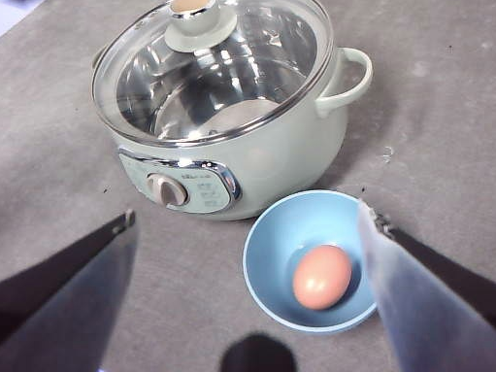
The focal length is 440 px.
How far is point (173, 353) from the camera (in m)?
0.378
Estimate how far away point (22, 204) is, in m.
0.537
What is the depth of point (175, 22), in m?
0.385
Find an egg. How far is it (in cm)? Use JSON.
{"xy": [321, 275], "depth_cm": 35.4}
